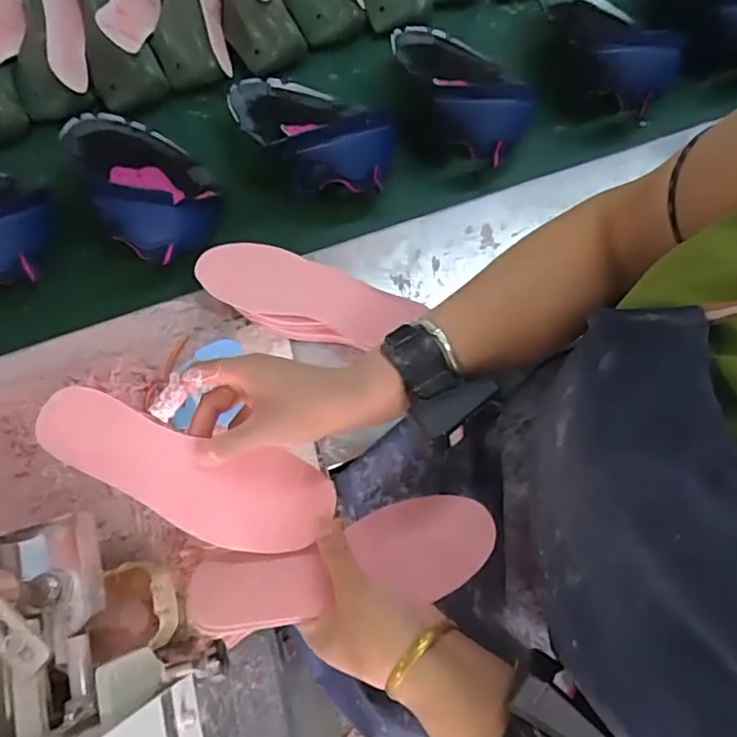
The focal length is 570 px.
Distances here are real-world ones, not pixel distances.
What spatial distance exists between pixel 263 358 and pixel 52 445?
0.534ft

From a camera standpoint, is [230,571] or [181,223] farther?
[181,223]

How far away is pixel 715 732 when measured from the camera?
213mm

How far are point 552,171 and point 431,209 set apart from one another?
156mm

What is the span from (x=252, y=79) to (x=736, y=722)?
78.6 cm

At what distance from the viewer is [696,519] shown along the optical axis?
217mm

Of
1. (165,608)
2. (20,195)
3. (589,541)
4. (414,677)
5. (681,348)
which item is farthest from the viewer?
(20,195)

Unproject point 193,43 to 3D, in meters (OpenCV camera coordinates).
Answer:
(-0.231, -0.429, 0.745)

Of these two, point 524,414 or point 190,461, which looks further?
point 524,414

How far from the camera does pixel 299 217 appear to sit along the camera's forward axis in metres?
0.710

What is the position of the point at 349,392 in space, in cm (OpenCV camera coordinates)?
(-1.4, 1.7, 39.9)

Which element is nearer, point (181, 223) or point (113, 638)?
point (113, 638)

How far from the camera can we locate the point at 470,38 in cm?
79.0

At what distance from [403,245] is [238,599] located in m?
0.424

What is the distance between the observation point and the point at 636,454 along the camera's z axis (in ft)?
0.809

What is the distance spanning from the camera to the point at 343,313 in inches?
23.27

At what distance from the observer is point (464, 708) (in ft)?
1.095

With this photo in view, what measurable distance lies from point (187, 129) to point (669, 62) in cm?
60.4

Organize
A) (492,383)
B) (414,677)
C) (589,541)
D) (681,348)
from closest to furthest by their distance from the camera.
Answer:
(681,348), (589,541), (414,677), (492,383)

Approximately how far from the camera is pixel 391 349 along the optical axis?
1.329 feet

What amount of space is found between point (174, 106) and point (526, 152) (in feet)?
1.544

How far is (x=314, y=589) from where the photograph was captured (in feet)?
1.345

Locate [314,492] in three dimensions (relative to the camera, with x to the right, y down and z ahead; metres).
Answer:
(-0.042, 0.095, 0.433)
